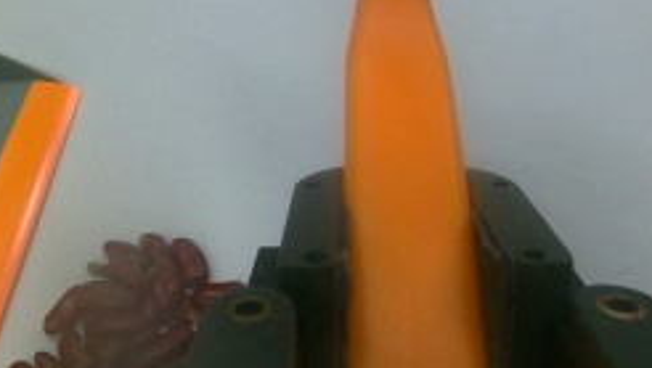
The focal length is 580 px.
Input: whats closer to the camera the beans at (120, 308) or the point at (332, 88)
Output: The beans at (120, 308), it seems.
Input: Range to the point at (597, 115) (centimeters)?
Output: Approximately 19.9 centimeters.
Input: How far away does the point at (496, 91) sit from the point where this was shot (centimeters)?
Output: The point at (496, 91) sits about 20.9 centimeters away.
